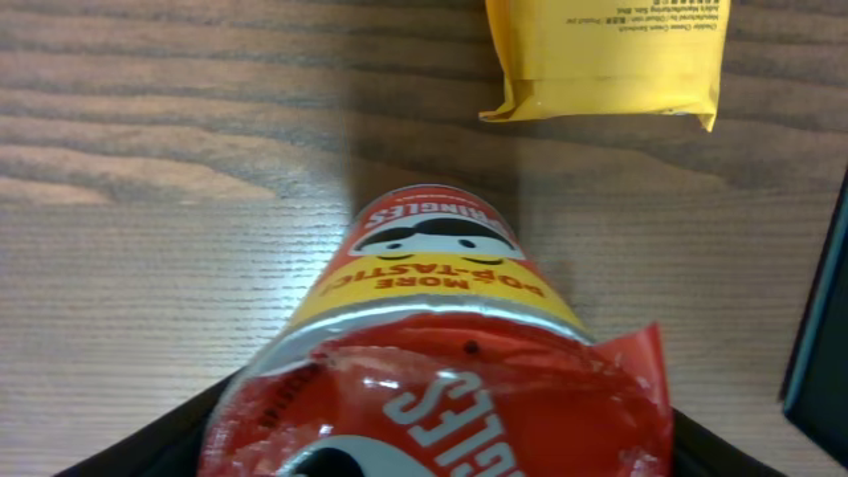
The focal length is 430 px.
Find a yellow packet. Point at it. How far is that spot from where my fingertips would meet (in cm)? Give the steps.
Where the fingertips would meet: at (422, 391), depth ≈ 9.5 cm
Yellow packet: at (602, 57), depth ≈ 11.9 cm
Forward = object depth − fingertip depth = 11.9 − 9.5 = 2.4 cm
Right of the fingertips ≈ 5.0 cm
Down from the fingertips ≈ -8.4 cm
Straight-line distance = √(forward² + right² + down²) = √(2.4² + 5.0² + (-8.4)²) = 10.1 cm
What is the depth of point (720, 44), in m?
0.12
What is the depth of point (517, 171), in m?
0.15
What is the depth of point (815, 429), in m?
0.16
